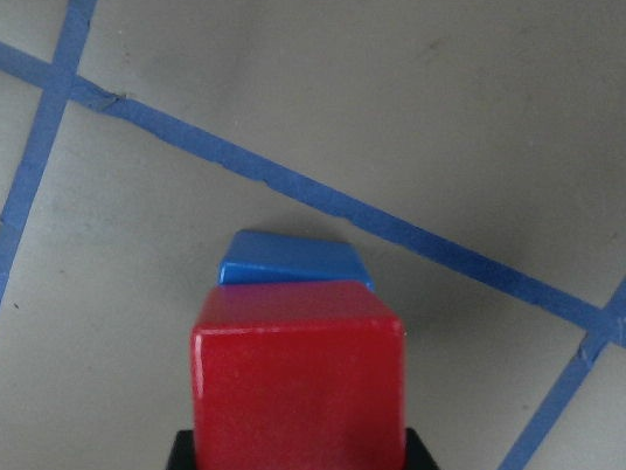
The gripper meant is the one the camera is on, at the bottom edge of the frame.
Looking at the image, is the blue block at (258, 256) situated on the gripper's left or right?
left
Along the gripper's pointing direction, would the blue block at (258, 256) lie beyond a 0.04 metres advance? (Y/N)
N
The distance from the gripper fingertips to the red block at (297, 361) is what? Give it in m.
about 0.048 metres
